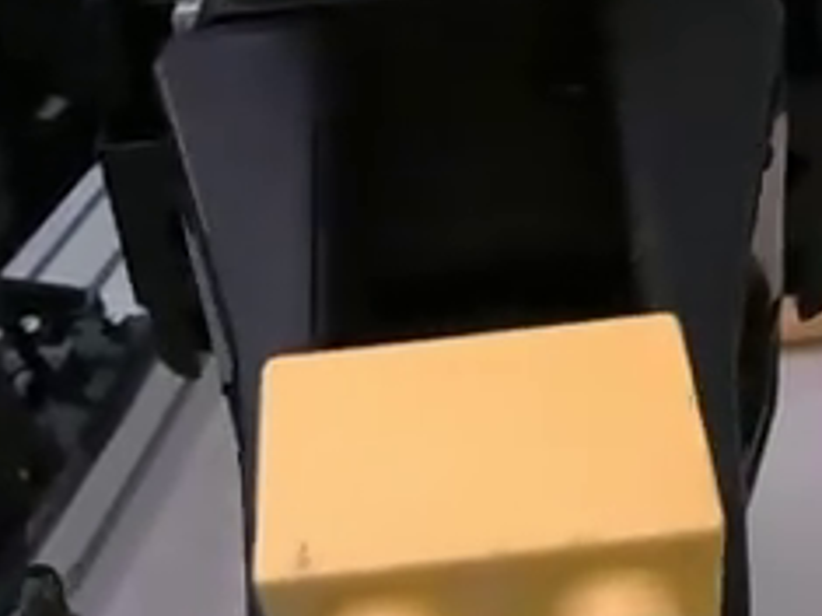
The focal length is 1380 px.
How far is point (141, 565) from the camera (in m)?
0.48
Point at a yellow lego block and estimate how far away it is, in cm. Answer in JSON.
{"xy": [491, 544], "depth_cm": 9.3}
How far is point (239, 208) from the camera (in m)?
0.14
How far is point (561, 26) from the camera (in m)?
0.17
